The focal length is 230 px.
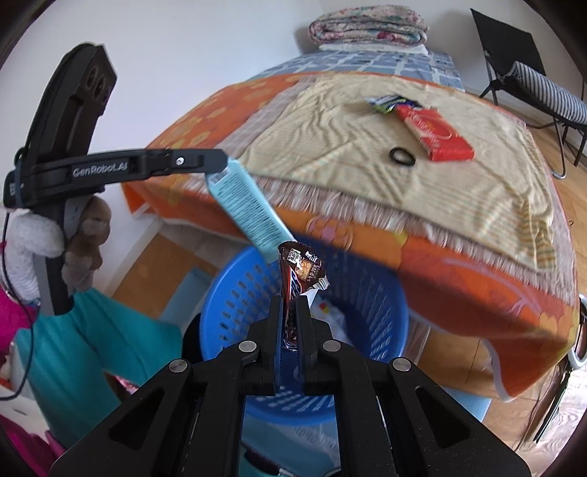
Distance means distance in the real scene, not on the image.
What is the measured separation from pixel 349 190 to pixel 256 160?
16.0cm

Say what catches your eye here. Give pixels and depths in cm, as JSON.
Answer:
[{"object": "blue basket", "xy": [382, 323], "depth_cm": 28.6}]

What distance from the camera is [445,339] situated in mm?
375

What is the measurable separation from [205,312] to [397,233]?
0.812 ft

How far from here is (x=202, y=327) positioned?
0.26m

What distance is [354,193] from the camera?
0.25 meters

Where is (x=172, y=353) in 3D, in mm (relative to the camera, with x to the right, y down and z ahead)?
(-213, 201, 342)

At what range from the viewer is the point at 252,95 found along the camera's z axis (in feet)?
1.97

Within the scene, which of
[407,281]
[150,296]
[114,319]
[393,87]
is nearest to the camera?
[407,281]

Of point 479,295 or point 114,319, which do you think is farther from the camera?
point 114,319

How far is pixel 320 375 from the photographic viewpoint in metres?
0.07

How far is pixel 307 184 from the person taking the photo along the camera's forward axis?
276 mm

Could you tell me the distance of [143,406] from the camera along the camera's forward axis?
4.5cm

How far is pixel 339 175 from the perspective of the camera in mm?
269

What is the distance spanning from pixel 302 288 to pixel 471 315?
0.23 metres

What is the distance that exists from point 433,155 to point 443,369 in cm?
42.0

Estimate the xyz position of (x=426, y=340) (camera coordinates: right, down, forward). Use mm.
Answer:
(294, 207, 386)

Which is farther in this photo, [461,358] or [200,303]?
[200,303]
